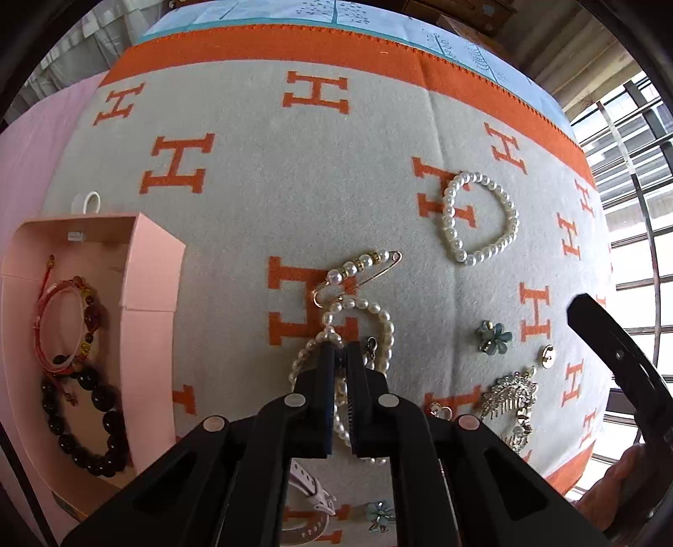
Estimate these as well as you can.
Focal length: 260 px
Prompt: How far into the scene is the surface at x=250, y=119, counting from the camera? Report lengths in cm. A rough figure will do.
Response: Around 14 cm.

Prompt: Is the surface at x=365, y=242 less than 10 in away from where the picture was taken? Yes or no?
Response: Yes.

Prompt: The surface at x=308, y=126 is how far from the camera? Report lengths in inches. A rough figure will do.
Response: 6 in or so.

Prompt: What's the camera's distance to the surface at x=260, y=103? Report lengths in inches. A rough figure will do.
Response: I'd say 5 in.

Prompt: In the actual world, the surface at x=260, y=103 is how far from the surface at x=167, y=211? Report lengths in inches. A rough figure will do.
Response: Around 4 in.

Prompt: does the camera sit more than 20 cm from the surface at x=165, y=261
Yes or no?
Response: No.

